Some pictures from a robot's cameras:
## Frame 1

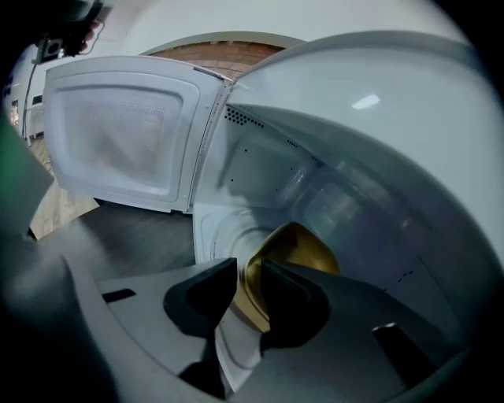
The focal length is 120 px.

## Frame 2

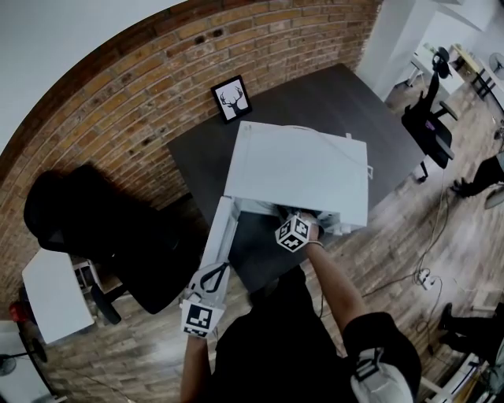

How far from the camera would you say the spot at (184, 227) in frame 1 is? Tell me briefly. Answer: Estimated at 213 mm.
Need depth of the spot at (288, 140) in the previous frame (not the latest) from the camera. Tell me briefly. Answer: Roughly 194 mm.
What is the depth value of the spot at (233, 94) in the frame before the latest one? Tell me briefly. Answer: 112 mm from the camera.
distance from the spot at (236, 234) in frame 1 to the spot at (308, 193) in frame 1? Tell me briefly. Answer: It's about 220 mm.
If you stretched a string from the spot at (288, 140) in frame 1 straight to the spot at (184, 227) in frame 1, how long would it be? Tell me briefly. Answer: roughly 256 mm
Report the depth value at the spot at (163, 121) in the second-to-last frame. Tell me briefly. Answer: Somewhere near 123 mm.
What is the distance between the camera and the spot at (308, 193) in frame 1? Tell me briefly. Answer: About 305 mm from the camera.
